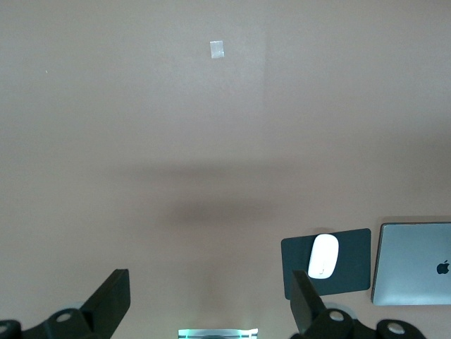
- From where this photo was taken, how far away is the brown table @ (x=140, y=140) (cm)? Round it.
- Roughly 55 centimeters from the viewpoint.
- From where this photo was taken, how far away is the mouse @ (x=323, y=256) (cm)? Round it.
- Roughly 61 centimeters from the viewpoint.
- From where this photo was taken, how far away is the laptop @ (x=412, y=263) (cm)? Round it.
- Roughly 63 centimeters from the viewpoint.
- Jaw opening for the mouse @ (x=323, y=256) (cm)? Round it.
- About 6 centimeters across.
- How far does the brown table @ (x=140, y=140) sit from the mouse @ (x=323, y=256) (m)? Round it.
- My estimate is 0.47 meters.
